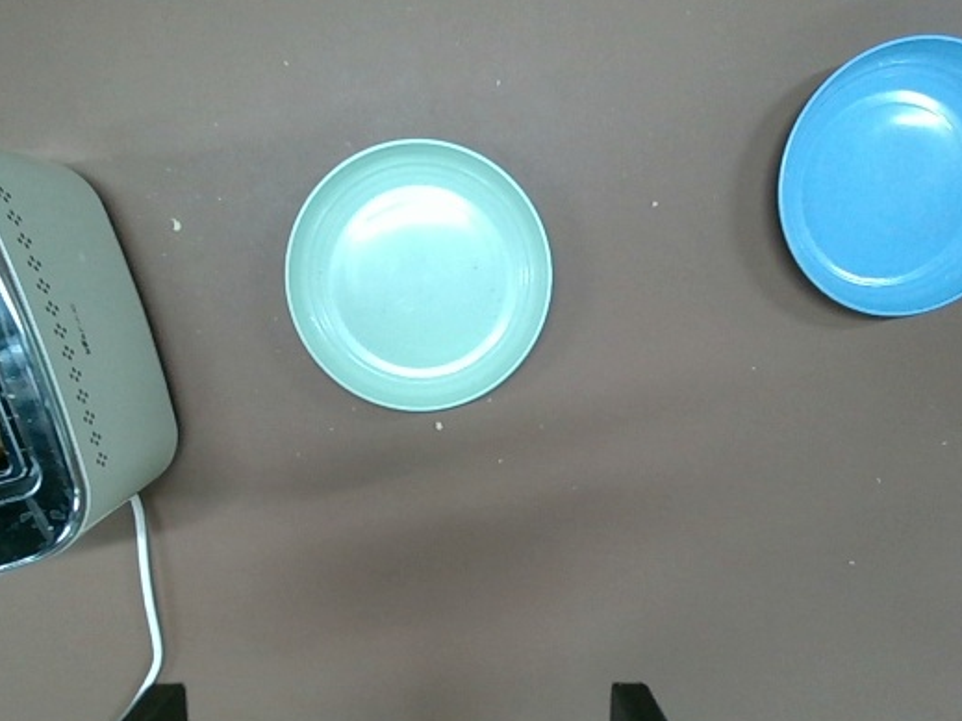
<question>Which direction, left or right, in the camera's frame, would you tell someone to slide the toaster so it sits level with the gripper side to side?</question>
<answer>Right</answer>
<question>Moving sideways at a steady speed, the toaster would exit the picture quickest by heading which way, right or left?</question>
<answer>Left</answer>
